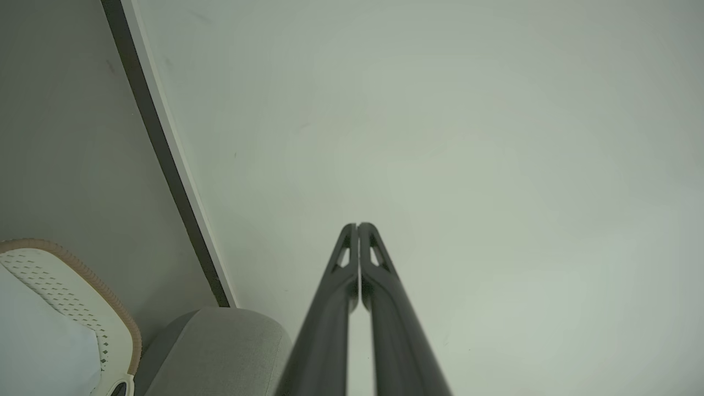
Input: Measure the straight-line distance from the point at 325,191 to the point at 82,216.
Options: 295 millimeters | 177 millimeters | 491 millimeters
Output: 491 millimeters
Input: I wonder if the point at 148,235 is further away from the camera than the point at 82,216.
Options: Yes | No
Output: Yes
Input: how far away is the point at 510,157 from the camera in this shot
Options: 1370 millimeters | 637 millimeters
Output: 637 millimeters
